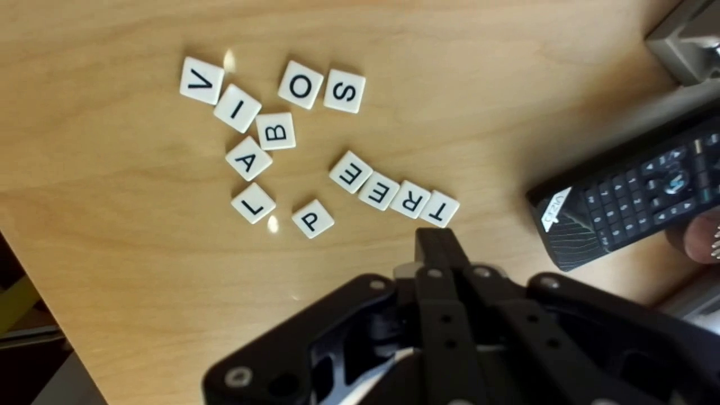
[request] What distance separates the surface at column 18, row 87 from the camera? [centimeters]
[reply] 20.3 cm
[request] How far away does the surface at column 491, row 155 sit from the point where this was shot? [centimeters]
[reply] 23.7 cm
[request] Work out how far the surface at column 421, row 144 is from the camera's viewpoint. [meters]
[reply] 0.231 m
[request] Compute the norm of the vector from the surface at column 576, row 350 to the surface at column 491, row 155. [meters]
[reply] 0.164 m
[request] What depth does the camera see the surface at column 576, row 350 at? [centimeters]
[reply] 8.7 cm
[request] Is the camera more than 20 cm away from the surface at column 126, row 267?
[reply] yep
